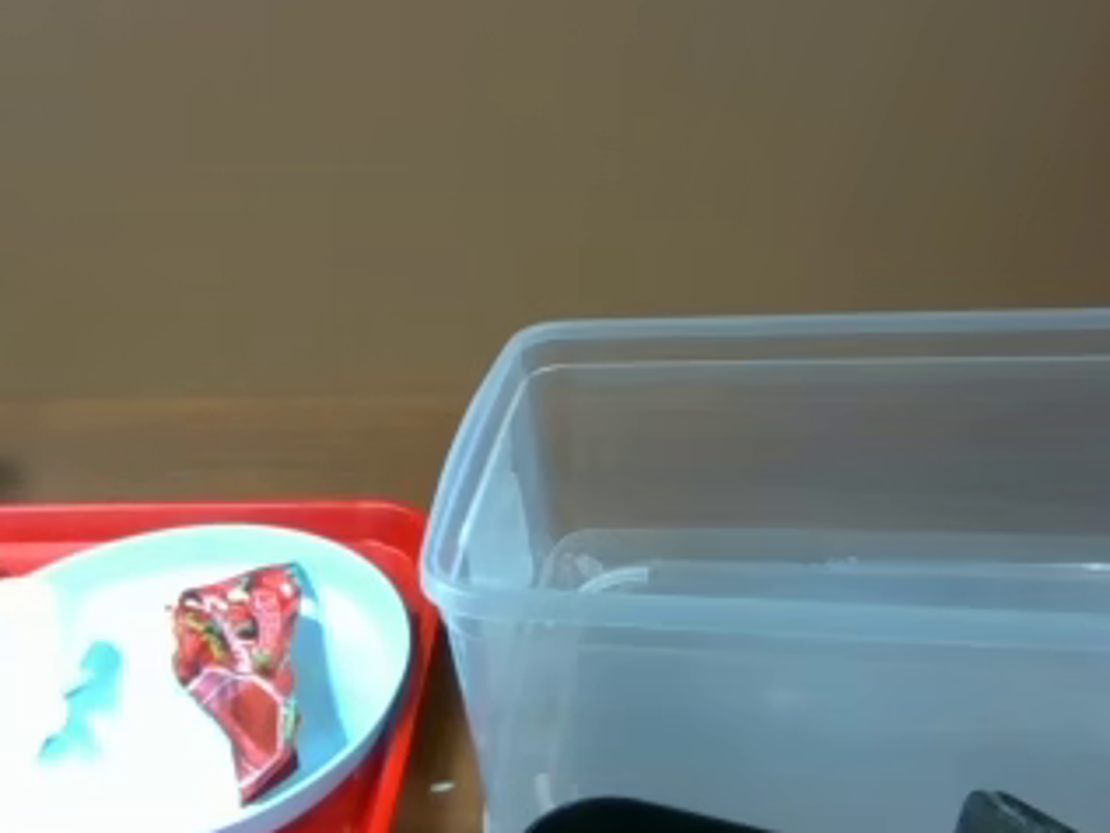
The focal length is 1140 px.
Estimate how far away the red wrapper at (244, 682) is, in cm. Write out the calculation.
Real size ≈ 3.9 cm
Opposite edges: (183, 682), (292, 682)
Size in the image = 292 − 183 = 109 px
Depth = focal length × real size / size in the image = 1140 × 3.9 / 109 = 40.8 cm
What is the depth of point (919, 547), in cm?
42.7
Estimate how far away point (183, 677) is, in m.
0.407
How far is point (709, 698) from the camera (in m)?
0.268
